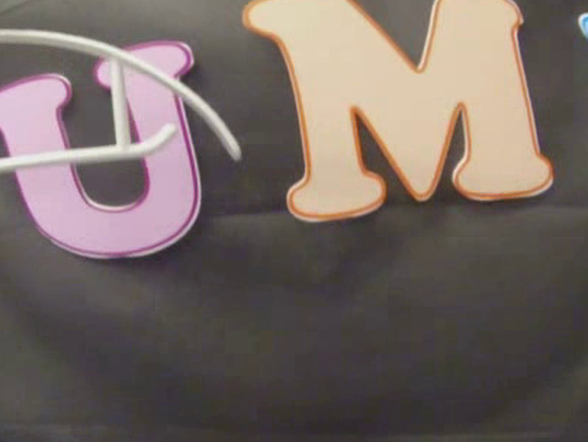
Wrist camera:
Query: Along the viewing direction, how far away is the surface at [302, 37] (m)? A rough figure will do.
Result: About 0.51 metres.
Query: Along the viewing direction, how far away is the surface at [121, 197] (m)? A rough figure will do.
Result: About 0.55 metres.
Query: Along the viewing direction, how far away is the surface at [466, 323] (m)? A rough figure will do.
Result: About 0.57 metres.
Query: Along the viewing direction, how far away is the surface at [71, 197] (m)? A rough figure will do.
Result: About 0.54 metres.
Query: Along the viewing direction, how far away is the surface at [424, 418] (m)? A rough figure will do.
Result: About 0.60 metres.
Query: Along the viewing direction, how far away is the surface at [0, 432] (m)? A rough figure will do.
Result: About 0.58 metres.
